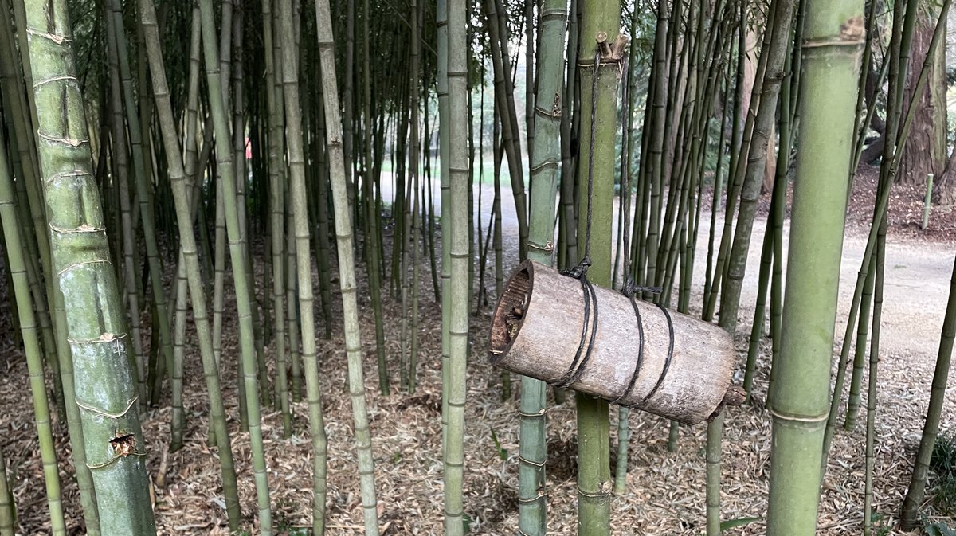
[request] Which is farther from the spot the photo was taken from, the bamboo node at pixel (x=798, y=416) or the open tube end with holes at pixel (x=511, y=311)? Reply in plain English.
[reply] It would be the open tube end with holes.
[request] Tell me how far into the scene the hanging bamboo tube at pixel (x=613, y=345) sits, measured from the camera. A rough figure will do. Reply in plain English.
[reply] Roughly 79 cm from the viewpoint.
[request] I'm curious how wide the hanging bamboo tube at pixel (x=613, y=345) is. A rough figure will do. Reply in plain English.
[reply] 9 cm
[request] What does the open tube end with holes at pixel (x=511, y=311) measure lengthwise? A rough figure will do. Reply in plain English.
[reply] 10 cm end to end.
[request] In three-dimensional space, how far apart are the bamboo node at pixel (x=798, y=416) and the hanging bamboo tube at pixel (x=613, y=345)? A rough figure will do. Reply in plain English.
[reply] 18 cm
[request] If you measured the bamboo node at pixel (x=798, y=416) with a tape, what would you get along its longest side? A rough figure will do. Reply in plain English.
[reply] I'd say 5 cm.
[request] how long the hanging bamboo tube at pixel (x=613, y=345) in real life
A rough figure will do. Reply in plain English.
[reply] It's about 24 cm long.
